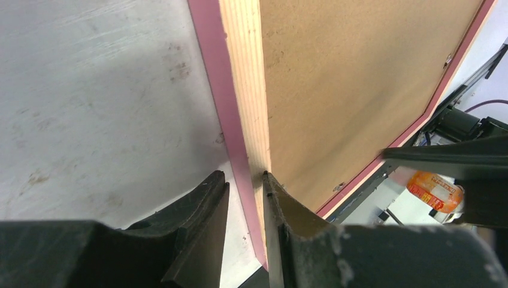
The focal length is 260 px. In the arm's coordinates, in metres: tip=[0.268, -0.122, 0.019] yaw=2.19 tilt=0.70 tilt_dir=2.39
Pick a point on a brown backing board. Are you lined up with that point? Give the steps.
Brown backing board: at (357, 53)
Spot straight below the gripper: (240, 173)
Gap right in the image ≈ 0.105 m
Gap up in the image ≈ 0.041 m
Image right, in the arm's axes = (cos(yaw), sin(yaw)) = (cos(2.19), sin(2.19)) = (-0.580, 0.814)
Image up, in the arm's axes = (-sin(yaw), cos(yaw)) = (-0.814, -0.580)
Move = gap right * image right + gap up * image up = 0.105 * (-0.580, 0.814) + 0.041 * (-0.814, -0.580) = (-0.094, 0.062) m
New position = tip + move = (0.268, -0.122) + (-0.094, 0.062) = (0.174, -0.060) m
Distance to move = sqrt((-0.094)^2 + 0.062^2) = 0.113 m
Lined up (within 0.02 m)? 0.113 >= 0.02, so no
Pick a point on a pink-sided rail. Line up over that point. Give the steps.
Pink-sided rail: at (330, 205)
Spot straight below the gripper: (240, 173)
Gap right in the image ≈ 0.143 m
Gap up in the image ≈ -0.170 m
Image right, in the arm's axes = (cos(yaw), sin(yaw)) = (cos(2.19), sin(2.19)) = (-0.580, 0.814)
Image up, in the arm's axes = (-sin(yaw), cos(yaw)) = (-0.814, -0.580)
Move = gap right * image right + gap up * image up = 0.143 * (-0.580, 0.814) + (-0.170) * (-0.814, -0.580) = (0.055, 0.215) m
New position = tip + move = (0.268, -0.122) + (0.055, 0.215) = (0.323, 0.093) m
Distance to move = sqrt(0.055^2 + 0.215^2) = 0.222 m
Lined up before moving (within 0.02 m)? 0.222 >= 0.02, so no
